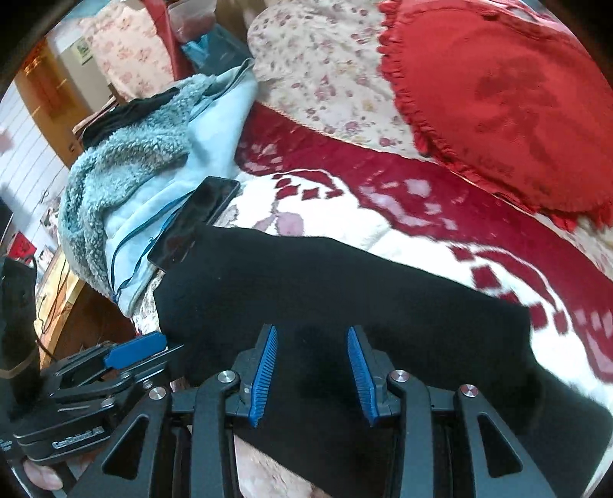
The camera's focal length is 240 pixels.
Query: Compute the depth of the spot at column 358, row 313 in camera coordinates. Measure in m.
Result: 0.140 meters
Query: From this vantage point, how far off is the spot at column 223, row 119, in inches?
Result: 12.8 inches
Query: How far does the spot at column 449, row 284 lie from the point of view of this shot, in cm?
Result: 13.3 centimeters
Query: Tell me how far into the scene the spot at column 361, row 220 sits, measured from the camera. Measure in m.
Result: 0.201 meters
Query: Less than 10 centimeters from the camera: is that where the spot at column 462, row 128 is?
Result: no
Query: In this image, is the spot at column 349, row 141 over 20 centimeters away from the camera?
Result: yes
